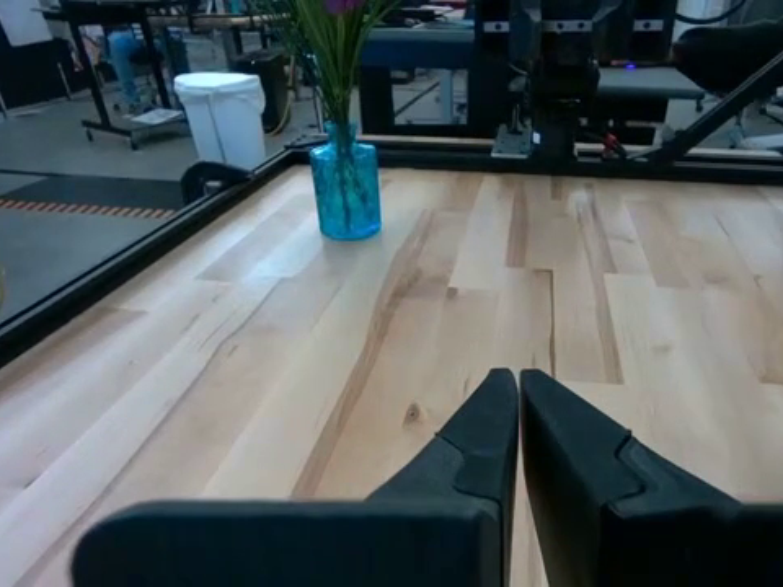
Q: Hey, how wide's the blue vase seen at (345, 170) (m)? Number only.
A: 0.059
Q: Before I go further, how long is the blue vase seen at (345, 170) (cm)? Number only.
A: 10.7
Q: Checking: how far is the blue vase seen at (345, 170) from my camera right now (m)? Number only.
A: 0.500
